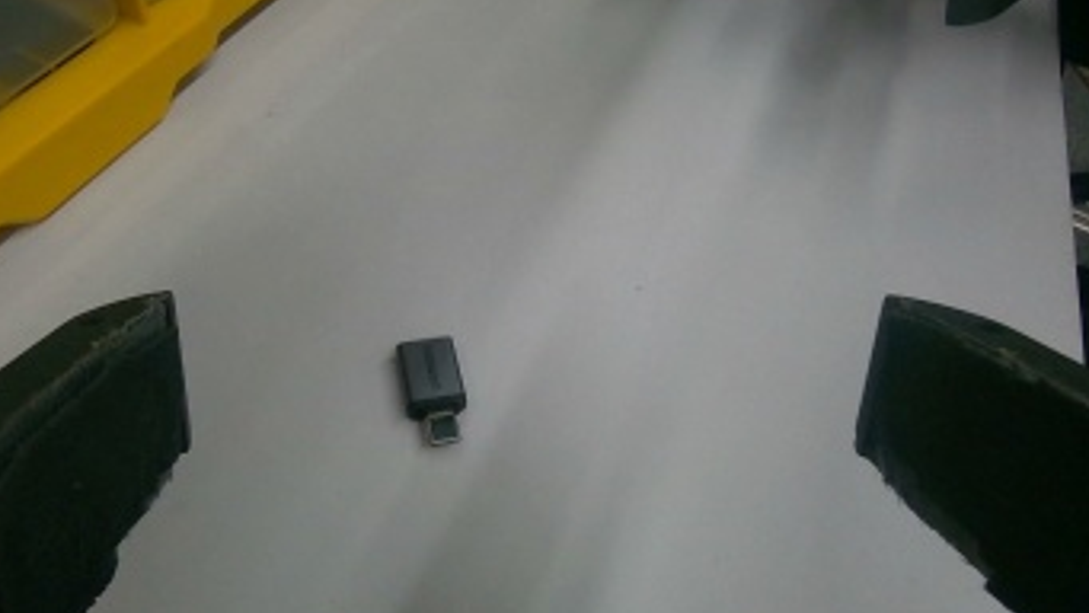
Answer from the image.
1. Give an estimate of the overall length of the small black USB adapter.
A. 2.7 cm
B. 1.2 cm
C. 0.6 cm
A
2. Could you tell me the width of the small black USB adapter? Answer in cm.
1.3 cm
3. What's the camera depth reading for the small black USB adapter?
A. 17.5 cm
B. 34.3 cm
A
